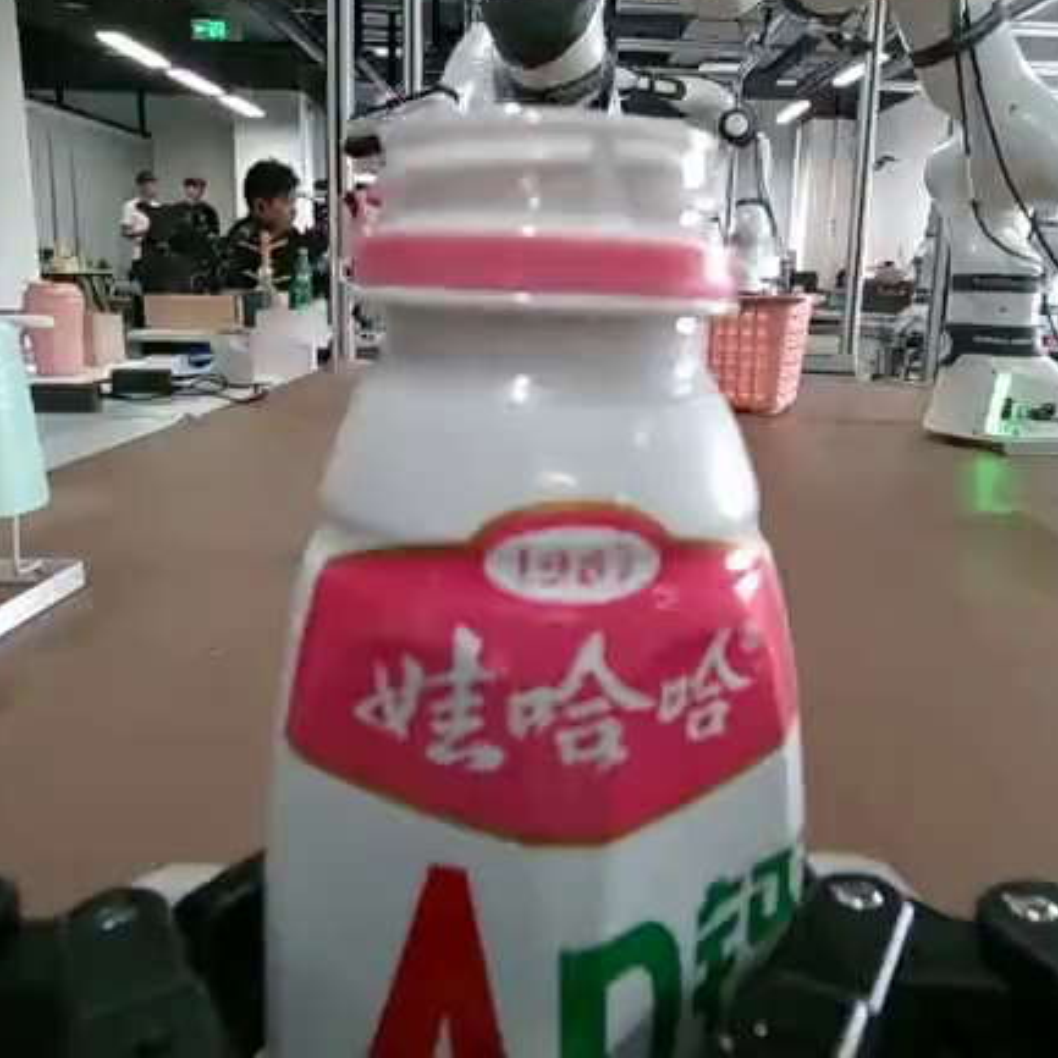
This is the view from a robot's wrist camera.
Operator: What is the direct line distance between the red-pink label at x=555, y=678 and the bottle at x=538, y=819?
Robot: 1.3 centimeters
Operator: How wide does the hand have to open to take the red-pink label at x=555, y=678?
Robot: 2.9 centimeters
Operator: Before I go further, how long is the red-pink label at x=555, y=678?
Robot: 4.9 centimeters
